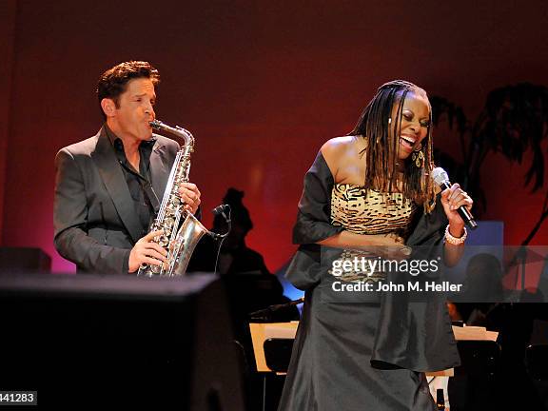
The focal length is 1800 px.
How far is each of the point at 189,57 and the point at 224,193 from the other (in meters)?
1.14

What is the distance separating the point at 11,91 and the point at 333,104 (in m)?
2.61

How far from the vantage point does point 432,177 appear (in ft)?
21.2

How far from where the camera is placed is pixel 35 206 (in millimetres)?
14424

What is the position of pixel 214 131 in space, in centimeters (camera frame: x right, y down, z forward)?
(-49, -60, 1475)

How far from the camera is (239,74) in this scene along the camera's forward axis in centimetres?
1474

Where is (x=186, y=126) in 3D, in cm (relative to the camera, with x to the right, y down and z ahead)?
(-71, -65, 1462)

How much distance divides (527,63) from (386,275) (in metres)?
8.72

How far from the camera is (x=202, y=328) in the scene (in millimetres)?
1926

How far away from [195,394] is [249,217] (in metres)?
12.6

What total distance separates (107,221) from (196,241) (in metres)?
0.55

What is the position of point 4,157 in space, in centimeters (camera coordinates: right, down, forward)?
(-214, -38, 1427)

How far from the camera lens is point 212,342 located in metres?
2.03

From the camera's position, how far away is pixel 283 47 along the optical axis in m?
14.7

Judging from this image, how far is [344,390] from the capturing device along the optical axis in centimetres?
634

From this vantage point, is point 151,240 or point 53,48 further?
point 53,48

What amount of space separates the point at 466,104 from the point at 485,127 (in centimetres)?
124

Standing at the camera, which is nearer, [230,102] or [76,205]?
[76,205]

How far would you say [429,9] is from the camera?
580 inches

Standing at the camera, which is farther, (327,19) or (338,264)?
(327,19)

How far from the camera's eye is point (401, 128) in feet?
21.0
